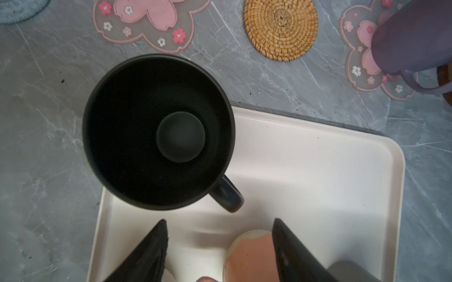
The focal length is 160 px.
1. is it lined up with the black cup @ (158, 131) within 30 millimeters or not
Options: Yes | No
No
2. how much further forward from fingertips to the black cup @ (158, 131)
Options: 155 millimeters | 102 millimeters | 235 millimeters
102 millimeters
